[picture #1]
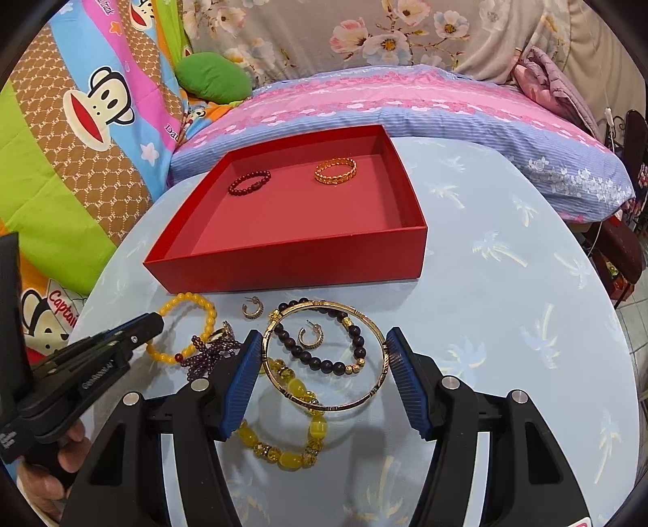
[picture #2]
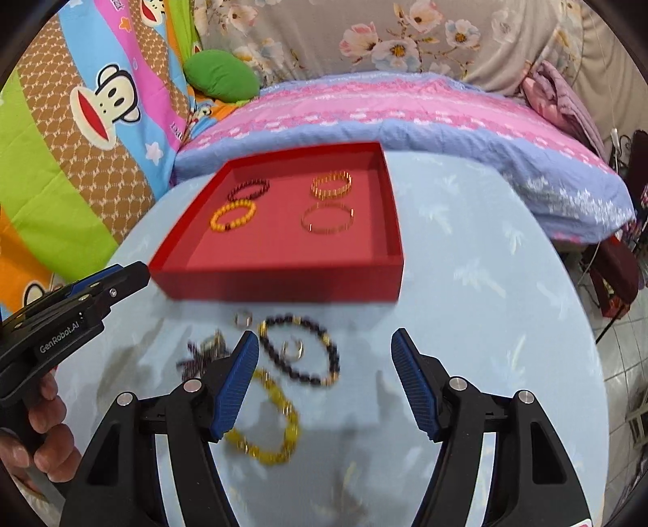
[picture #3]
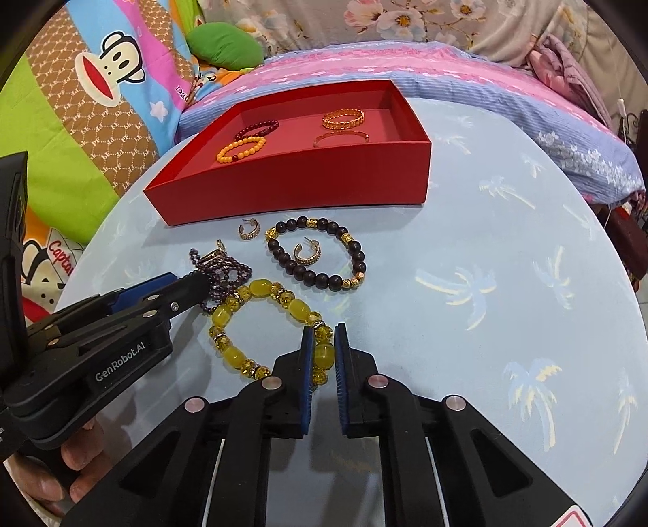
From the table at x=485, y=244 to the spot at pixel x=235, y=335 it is 167 mm.
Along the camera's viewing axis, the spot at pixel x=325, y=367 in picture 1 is 150 mm out.
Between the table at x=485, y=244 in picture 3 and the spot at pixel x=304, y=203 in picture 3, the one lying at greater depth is the spot at pixel x=304, y=203 in picture 3.
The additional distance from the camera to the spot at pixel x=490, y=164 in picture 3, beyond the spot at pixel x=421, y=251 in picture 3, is 44 mm.
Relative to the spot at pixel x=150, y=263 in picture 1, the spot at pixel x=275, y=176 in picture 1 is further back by 155 mm.
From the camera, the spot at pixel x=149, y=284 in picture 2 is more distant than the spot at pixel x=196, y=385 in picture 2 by 192 mm.
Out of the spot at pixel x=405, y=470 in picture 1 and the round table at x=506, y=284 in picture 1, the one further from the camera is the round table at x=506, y=284 in picture 1.
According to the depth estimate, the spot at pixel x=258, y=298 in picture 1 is 201 mm from the camera.
